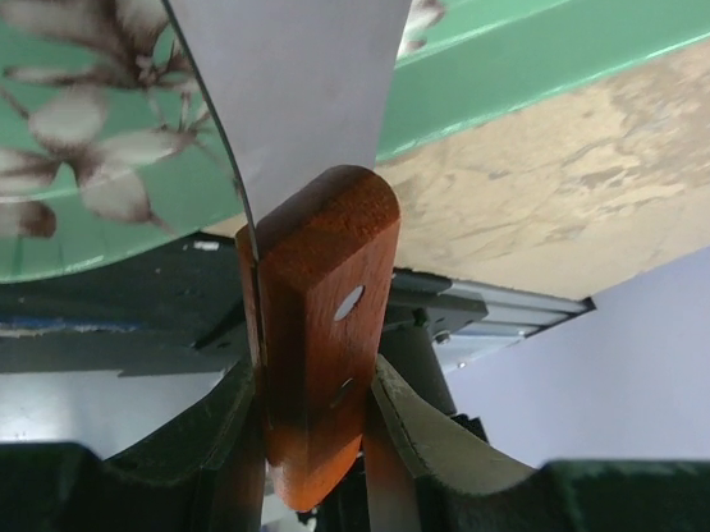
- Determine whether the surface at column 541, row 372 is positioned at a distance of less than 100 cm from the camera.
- yep
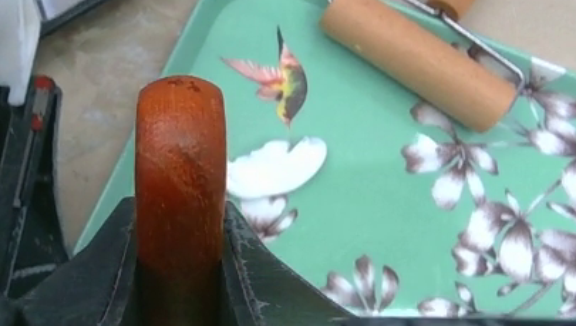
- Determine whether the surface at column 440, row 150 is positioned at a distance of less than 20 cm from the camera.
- nope
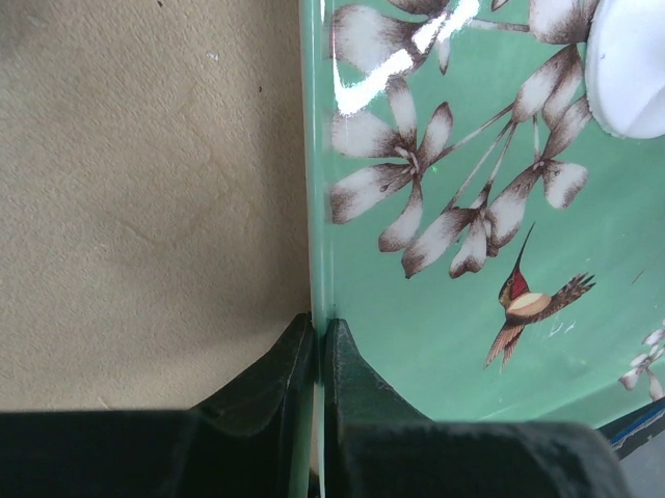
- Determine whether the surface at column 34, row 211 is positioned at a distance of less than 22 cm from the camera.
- yep
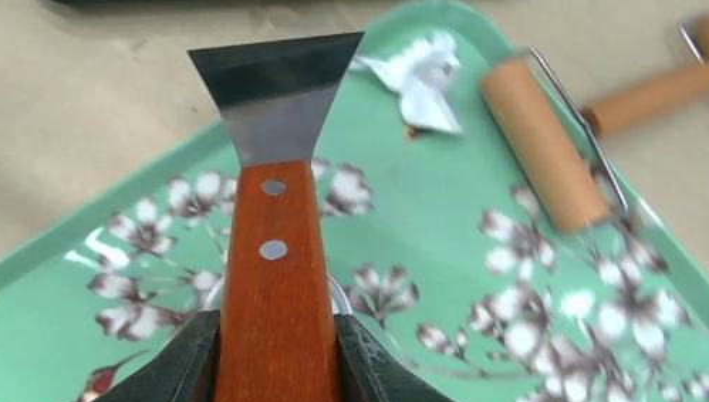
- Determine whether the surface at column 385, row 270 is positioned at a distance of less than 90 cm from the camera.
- yep
